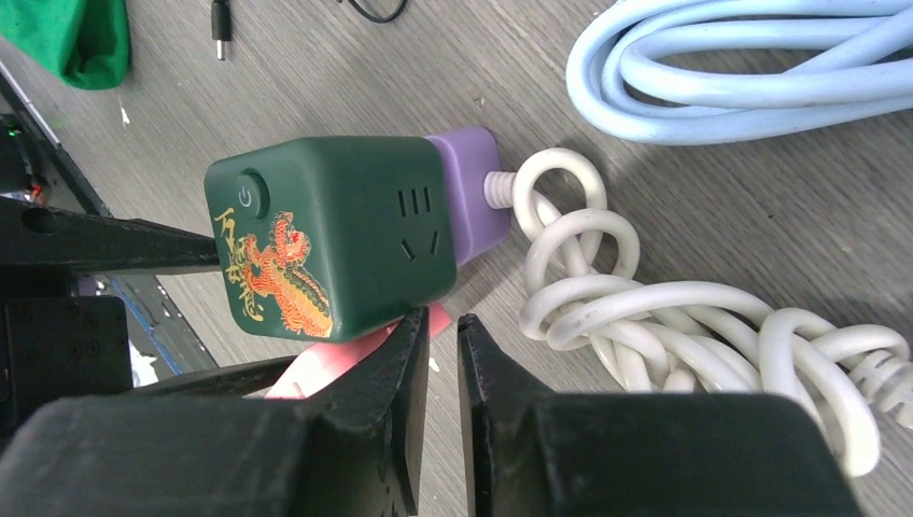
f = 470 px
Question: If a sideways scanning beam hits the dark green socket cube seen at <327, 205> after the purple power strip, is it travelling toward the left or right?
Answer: left

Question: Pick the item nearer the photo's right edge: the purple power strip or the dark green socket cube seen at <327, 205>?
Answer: the purple power strip

